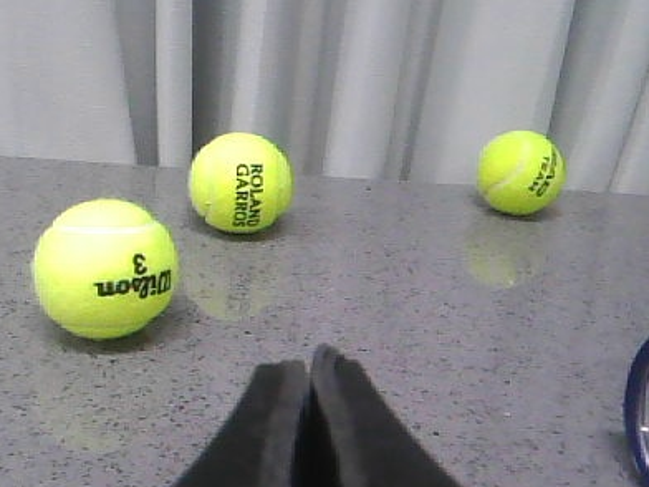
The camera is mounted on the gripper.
The Wilson ball at (103, 259) is roughly 6.5 cm across.
The Wilson ball at (103, 259) is at a depth of 36.5 cm.
